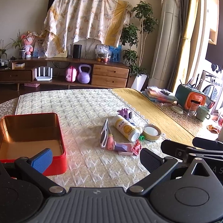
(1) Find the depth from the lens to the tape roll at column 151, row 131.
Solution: It's about 48.1 cm away.
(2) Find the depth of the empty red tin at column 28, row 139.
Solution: It's about 34.4 cm away.
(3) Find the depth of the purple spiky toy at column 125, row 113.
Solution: It's about 52.6 cm away.
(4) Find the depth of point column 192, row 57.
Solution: It's about 158.7 cm away.
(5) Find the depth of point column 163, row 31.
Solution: It's about 164.2 cm away.
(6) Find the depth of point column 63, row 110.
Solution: It's about 53.4 cm away.
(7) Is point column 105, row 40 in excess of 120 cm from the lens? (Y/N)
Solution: Y
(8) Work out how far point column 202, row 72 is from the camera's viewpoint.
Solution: Close to 170.4 cm.
